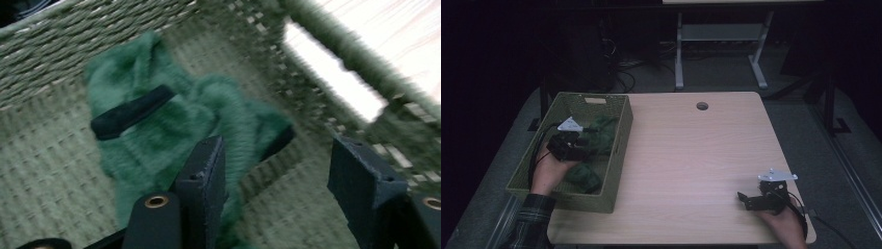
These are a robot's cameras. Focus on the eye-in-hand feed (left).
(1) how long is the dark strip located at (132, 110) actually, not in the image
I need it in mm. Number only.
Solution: 53
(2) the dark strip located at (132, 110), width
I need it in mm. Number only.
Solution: 13
